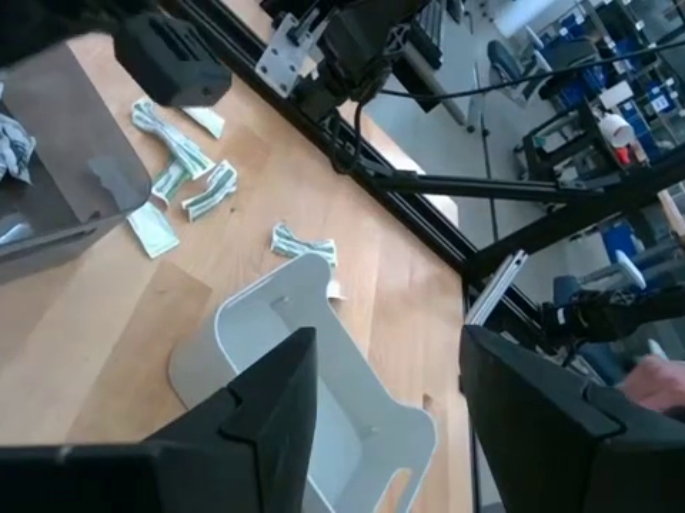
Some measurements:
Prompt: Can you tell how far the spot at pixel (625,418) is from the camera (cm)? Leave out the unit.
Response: 6.2

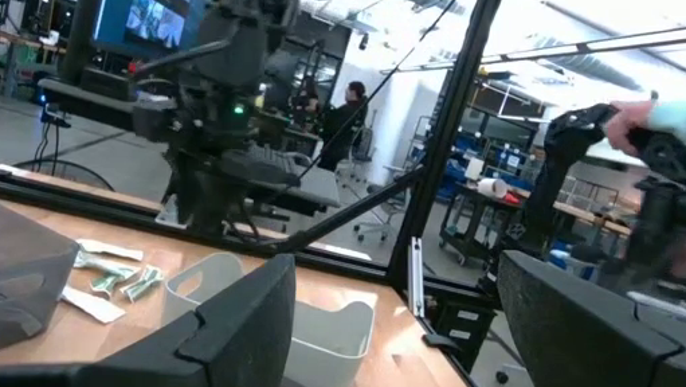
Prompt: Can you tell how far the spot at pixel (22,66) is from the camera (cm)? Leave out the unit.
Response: 439.2

